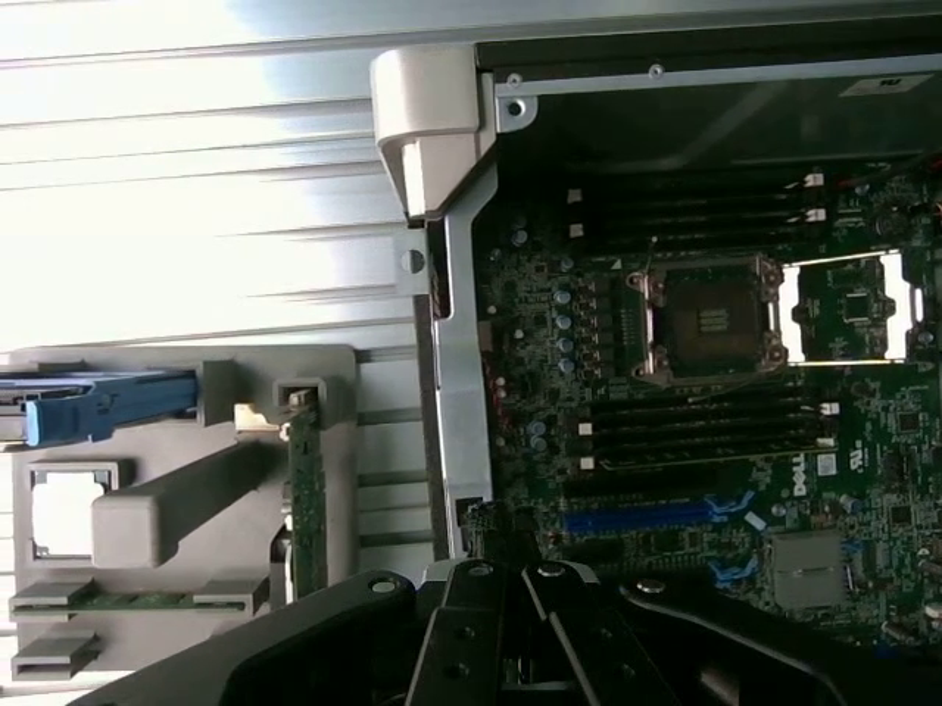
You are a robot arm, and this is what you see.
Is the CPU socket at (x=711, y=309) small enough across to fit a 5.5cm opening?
Nope
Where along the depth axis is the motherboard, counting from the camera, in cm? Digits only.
35.1
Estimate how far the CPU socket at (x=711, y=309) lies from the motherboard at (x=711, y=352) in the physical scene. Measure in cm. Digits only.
2.6
